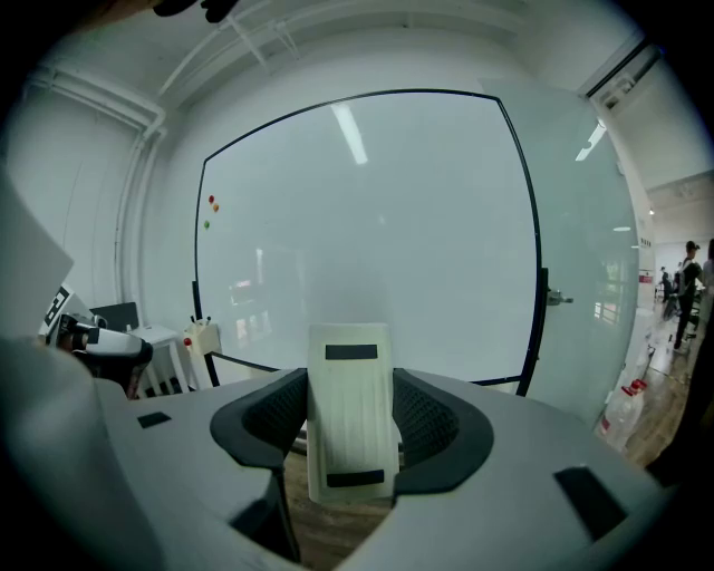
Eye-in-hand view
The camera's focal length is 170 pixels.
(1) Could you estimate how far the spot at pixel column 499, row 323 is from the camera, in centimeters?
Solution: Estimated at 35.3 centimeters.
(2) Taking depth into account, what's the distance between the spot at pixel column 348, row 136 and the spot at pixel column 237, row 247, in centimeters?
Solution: Around 49.2 centimeters, point to point.
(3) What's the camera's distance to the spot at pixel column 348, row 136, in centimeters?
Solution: I'd say 38.5 centimeters.
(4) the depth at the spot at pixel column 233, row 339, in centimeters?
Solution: Around 53.2 centimeters.
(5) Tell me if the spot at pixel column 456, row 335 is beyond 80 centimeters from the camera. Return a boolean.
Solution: False
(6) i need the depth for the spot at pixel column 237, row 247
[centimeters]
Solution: Estimated at 49.2 centimeters.
